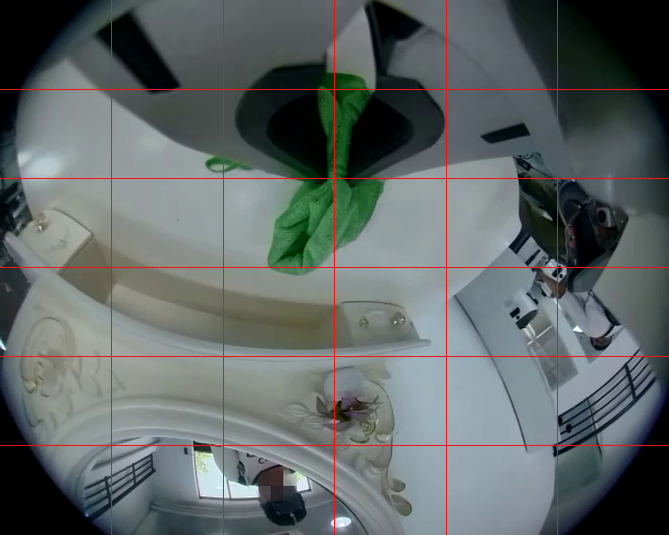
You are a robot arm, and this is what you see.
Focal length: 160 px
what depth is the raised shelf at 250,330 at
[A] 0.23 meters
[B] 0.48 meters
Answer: A
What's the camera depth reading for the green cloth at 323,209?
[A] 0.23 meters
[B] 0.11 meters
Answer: B
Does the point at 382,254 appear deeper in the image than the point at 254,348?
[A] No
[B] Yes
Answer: B
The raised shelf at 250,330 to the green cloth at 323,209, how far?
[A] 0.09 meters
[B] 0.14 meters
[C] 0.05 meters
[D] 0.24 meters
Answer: D
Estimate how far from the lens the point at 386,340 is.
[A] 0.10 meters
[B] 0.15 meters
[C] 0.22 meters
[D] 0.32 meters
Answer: C
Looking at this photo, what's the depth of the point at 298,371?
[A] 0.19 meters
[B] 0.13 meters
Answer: A
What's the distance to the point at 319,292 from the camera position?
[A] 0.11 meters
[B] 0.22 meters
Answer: B
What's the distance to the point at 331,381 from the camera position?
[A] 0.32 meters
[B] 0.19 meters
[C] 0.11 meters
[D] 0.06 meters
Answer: B
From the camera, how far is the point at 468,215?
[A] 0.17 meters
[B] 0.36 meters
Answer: A
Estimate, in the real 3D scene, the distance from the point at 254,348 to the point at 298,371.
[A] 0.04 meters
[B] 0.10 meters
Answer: B
